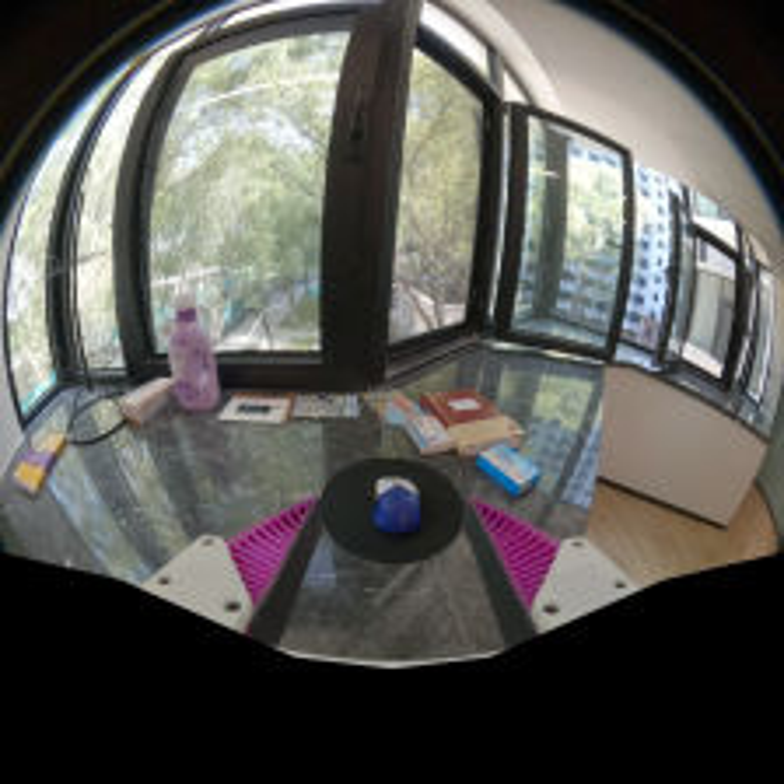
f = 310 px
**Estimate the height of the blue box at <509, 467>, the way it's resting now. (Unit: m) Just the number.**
0.027

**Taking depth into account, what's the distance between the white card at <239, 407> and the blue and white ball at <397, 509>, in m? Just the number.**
0.465

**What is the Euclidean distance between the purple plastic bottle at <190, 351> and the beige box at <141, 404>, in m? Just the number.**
0.187

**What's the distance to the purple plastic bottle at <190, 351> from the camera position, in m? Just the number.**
0.557

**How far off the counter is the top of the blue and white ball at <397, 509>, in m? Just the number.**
0.045

